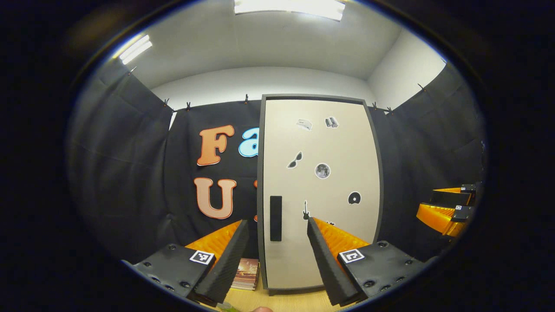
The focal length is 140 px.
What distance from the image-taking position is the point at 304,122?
15.95 inches

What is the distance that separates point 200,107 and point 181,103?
1.060 m

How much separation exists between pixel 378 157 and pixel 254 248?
2.775 feet

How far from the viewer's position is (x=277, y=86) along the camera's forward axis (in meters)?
1.678

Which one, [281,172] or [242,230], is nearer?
[242,230]

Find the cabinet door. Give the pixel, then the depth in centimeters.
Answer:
[321,190], 34.7 centimeters

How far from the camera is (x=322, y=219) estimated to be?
0.325 m

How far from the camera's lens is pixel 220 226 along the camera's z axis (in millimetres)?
733

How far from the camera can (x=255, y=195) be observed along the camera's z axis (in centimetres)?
76.3

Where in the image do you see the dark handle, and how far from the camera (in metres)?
[275, 218], 0.310 metres

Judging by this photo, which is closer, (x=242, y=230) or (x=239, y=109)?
(x=242, y=230)

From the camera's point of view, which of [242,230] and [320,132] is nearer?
[242,230]

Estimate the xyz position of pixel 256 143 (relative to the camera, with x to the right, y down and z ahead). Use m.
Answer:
(-0.135, -0.106, 0.884)

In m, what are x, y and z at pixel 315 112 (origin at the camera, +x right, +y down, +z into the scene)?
(0.126, -0.165, 0.413)

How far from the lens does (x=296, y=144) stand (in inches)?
15.27

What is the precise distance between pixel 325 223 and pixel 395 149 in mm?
976

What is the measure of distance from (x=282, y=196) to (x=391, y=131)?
991mm

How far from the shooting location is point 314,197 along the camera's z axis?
344 mm

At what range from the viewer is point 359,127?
36.9 centimetres
